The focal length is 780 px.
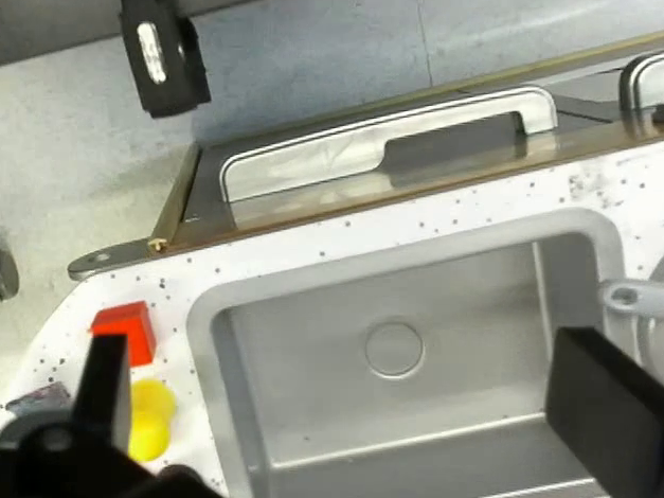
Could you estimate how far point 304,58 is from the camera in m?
0.983

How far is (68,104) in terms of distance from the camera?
96.3cm

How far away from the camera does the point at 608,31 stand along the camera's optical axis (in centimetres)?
101.5

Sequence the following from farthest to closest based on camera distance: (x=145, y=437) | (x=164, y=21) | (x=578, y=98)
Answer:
(x=578, y=98) > (x=145, y=437) > (x=164, y=21)

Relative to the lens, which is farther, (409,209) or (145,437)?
(409,209)

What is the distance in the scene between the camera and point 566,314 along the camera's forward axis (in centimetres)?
53.0

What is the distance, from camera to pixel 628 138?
1.600ft

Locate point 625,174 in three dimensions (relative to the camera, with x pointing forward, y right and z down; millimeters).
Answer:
(463, 160, -41)

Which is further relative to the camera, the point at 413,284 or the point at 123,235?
the point at 123,235

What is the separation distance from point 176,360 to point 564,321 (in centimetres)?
25.3

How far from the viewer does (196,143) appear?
994 mm

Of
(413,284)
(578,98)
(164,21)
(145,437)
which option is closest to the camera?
(164,21)

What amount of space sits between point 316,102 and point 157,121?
0.669 ft

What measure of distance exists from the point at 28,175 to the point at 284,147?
54.5cm

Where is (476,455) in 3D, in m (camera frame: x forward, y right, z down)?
(0.550, 0.097, 0.141)

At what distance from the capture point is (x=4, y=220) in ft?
3.248

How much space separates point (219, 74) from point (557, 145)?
562mm

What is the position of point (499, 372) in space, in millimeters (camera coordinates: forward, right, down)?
(560, 114, 86)

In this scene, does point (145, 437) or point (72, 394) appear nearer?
point (145, 437)

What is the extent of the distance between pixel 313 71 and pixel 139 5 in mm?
750

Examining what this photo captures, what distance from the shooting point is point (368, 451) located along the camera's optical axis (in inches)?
22.14

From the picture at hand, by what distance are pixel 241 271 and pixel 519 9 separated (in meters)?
0.680

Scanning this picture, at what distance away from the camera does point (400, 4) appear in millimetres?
981
